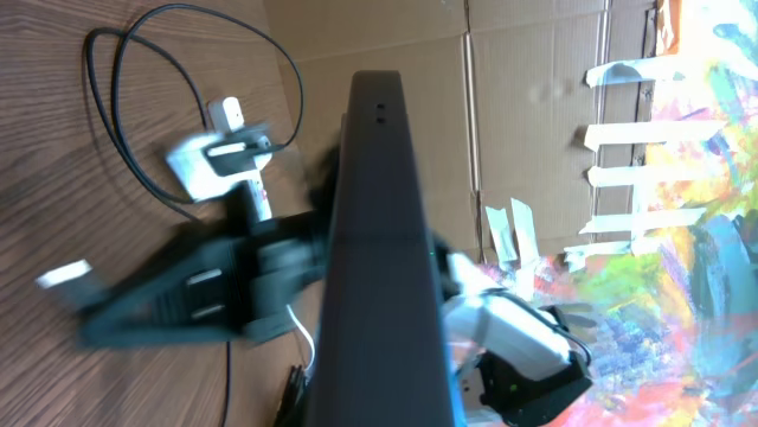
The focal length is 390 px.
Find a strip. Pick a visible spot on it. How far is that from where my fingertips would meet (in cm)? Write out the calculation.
Where the fingertips would meet: at (376, 350), depth ≈ 9.5 cm
Strip: at (641, 132), depth ≈ 94.4 cm
Ahead = object depth − fingertip depth = 94.4 − 9.5 = 84.9 cm
Right of the fingertips ≈ 64.8 cm
Down from the fingertips ≈ -23.7 cm
Straight-line distance = √(ahead² + right² + down²) = √(84.9² + 64.8² + (-23.7)²) = 109.4 cm
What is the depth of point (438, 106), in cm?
93.4
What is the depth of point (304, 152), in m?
0.994
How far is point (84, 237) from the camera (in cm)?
30.9
